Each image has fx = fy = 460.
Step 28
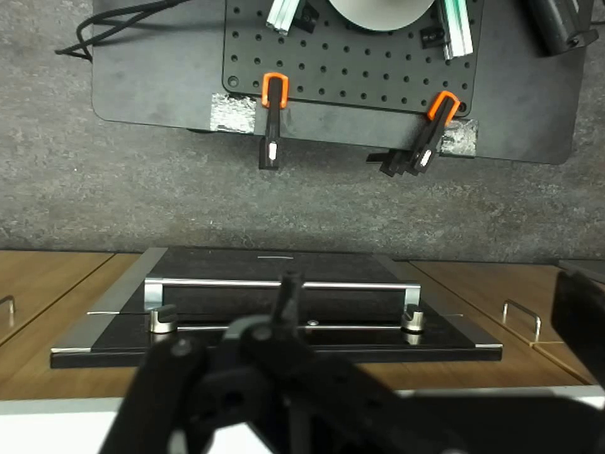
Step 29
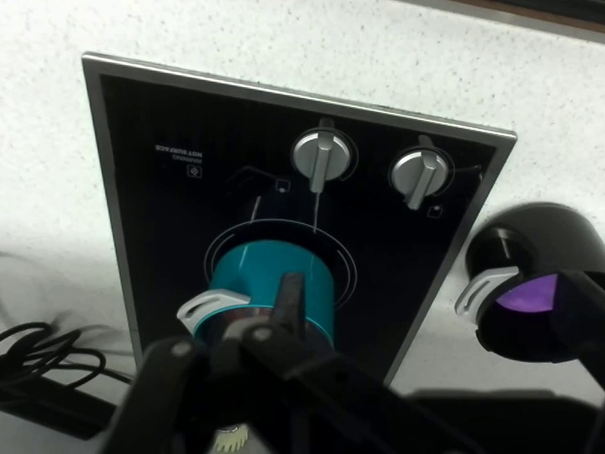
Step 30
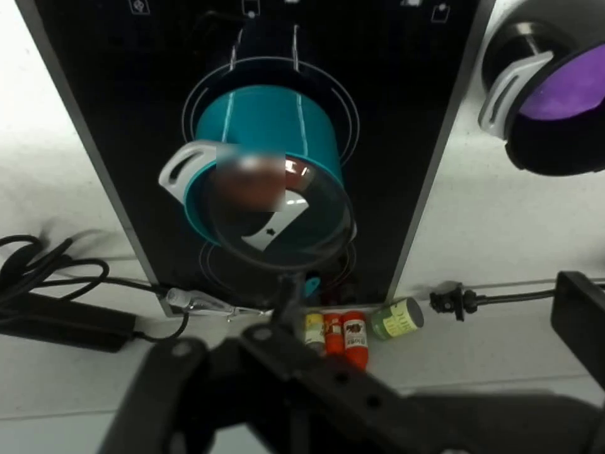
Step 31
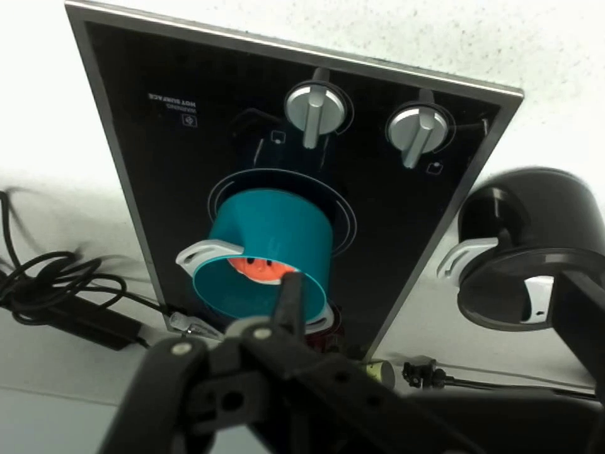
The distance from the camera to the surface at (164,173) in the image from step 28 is 131 centimeters.
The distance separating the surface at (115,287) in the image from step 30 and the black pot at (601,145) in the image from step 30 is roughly 52 centimeters.
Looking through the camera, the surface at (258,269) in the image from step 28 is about 87 centimeters away.
